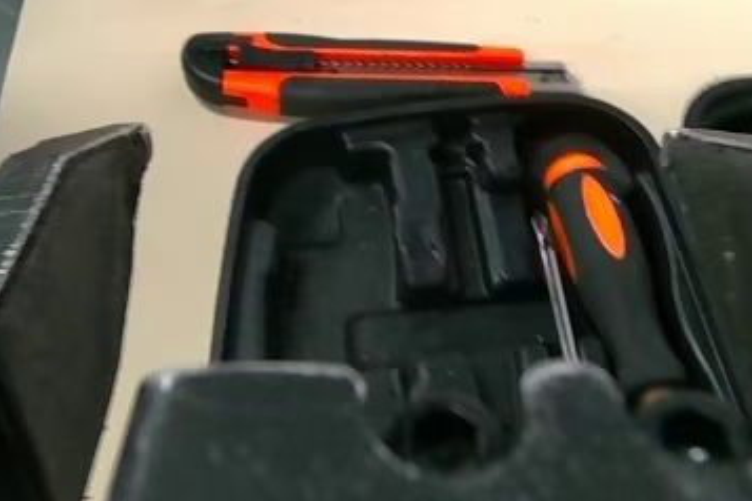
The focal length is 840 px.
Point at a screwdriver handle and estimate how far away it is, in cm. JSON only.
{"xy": [582, 179], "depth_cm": 27.0}
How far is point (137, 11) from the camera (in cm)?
37.9
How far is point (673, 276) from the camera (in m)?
0.249
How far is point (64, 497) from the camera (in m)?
0.068
